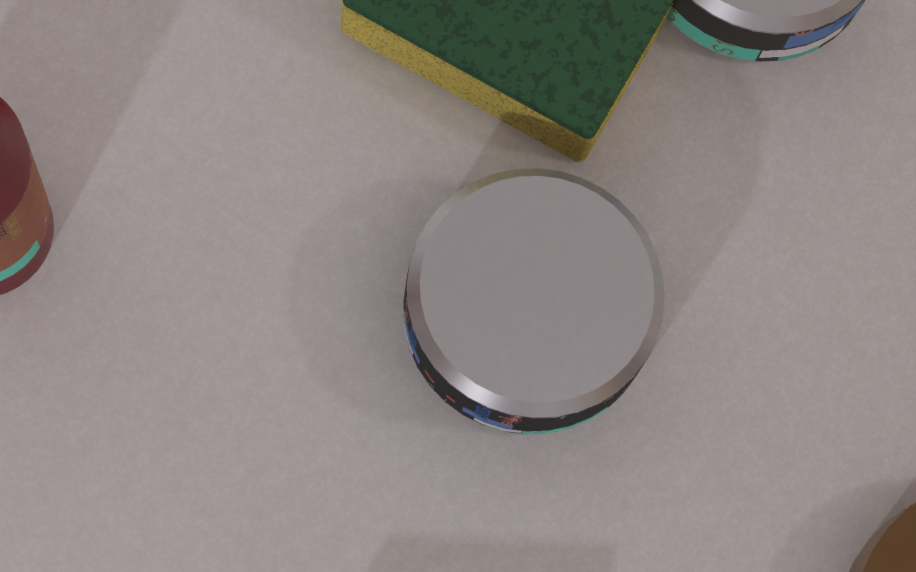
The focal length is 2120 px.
Let me know the depth of the can at x=532, y=300.
[1] 145.5 centimeters
[2] 69.0 centimeters

[2] 69.0 centimeters

Is the can at x=532, y=300's width under 4.3 centimeters?
[1] No
[2] Yes

[1] No

